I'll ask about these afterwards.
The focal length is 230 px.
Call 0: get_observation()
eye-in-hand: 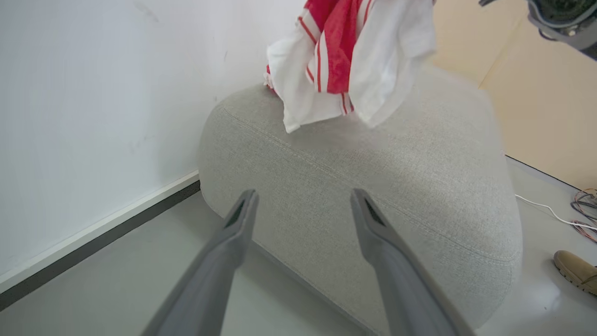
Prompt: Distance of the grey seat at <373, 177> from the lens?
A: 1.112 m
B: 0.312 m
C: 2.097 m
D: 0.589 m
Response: B: 0.312 m

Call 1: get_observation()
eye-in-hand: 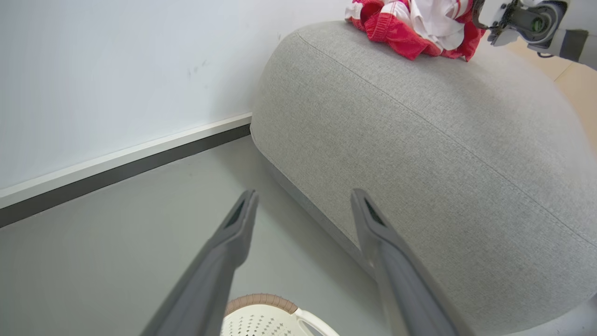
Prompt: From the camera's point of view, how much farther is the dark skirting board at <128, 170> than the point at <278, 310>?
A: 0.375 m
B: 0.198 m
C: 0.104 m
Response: B: 0.198 m

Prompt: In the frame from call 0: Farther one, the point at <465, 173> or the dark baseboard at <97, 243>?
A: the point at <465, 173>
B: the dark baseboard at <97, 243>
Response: B: the dark baseboard at <97, 243>

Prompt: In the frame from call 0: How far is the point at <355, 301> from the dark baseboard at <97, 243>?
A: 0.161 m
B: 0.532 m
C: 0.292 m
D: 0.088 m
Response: B: 0.532 m

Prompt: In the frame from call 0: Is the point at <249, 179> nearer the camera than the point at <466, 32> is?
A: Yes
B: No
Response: A: Yes

